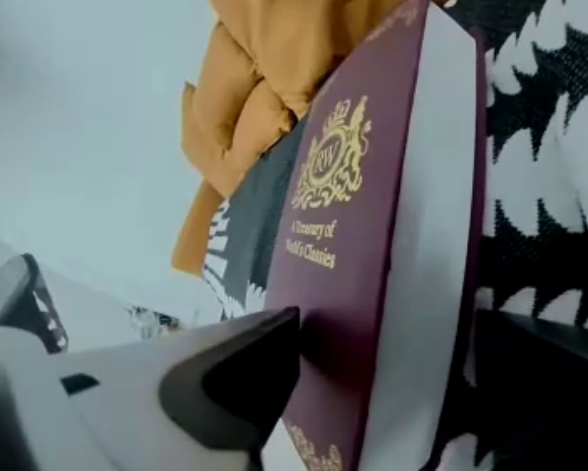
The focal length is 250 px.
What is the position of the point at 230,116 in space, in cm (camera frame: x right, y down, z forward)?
(-19.2, -32.1, 68.7)

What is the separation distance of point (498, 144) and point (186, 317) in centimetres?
209.4

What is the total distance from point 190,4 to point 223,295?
84.7cm

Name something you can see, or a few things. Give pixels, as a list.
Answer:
- book (362, 274)

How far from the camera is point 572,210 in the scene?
0.048 m

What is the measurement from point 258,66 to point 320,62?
0.207 metres

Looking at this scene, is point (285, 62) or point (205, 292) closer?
point (285, 62)

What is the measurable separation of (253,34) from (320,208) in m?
0.436

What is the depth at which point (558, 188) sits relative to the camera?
53mm

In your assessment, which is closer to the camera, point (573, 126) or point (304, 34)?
point (573, 126)

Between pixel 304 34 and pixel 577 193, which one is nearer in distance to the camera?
pixel 577 193

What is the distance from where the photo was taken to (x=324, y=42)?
0.933 feet

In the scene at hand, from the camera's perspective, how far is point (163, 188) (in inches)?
62.16

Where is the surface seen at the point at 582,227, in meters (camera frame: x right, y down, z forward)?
(0.085, 0.002, 0.045)

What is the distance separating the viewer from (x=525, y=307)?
2.70 inches

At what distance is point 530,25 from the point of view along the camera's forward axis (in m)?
0.058

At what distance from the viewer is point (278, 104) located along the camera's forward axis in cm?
53.6

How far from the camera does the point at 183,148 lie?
4.083ft
